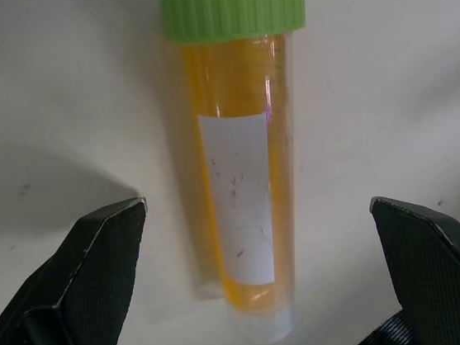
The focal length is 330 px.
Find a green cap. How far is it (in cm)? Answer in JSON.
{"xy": [204, 11], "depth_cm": 7.0}
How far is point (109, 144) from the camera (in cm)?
9.4
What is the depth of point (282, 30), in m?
0.076
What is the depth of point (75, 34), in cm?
7.9
